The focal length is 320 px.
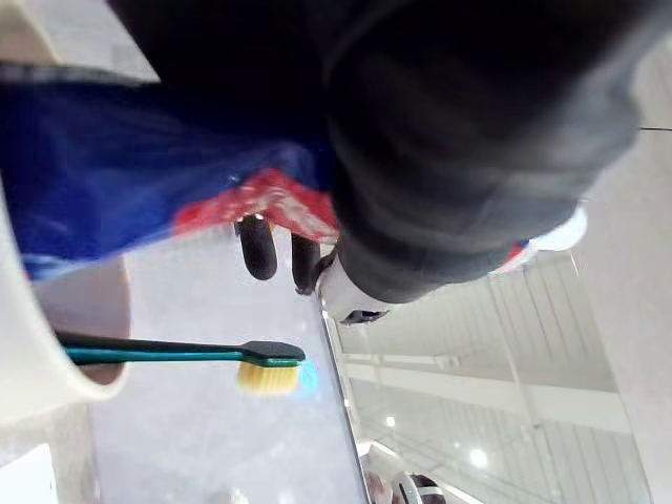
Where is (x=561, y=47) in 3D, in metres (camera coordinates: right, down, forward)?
(0.028, -0.027, 0.040)

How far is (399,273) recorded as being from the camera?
76mm

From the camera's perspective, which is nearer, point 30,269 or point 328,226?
point 30,269

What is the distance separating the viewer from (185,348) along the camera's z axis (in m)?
0.109

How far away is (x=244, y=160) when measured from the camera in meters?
0.069

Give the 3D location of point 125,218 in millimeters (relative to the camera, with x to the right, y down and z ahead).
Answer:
(-45, -9, 66)

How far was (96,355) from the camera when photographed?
77 mm

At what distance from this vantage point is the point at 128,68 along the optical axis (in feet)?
1.357

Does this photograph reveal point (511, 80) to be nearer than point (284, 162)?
Yes

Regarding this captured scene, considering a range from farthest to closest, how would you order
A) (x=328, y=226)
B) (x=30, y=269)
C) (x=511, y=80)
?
(x=328, y=226) > (x=30, y=269) > (x=511, y=80)

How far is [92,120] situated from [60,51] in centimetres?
50.8

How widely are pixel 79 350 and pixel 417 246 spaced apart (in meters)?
0.080

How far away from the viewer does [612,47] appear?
0.039 m

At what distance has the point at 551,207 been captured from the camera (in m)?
0.062

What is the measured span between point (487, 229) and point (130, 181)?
72mm

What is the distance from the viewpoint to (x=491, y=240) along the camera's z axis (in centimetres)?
6.8

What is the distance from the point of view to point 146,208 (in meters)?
0.068

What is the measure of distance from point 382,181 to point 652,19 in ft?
0.131

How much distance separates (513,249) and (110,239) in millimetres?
89

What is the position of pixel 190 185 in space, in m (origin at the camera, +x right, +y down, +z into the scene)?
(-0.035, -0.018, 0.072)

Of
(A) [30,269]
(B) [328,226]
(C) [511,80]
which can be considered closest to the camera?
(C) [511,80]

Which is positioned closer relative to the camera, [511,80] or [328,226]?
[511,80]
